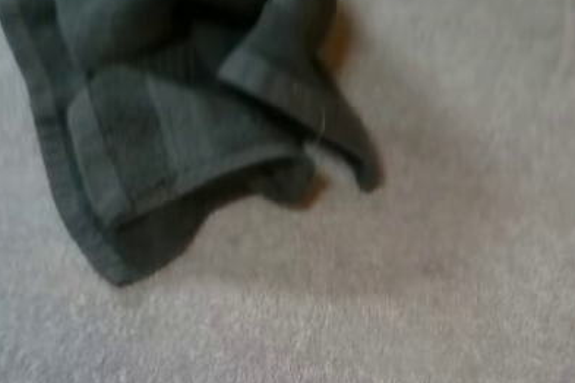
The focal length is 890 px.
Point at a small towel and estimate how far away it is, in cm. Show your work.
Pixel: (164, 37)
Opposite edges: (35, 121), (326, 33)
Size in pixels = sqrt((326 - 35)^2 + (121 - 33)^2) = 304 px
Real size ≈ 18.3 cm
Depth = focal length * real size / size in pixels = 890 * 18.3 / 304 = 53.6 cm
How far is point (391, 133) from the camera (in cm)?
53.2
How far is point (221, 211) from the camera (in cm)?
50.8
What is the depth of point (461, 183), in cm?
51.6
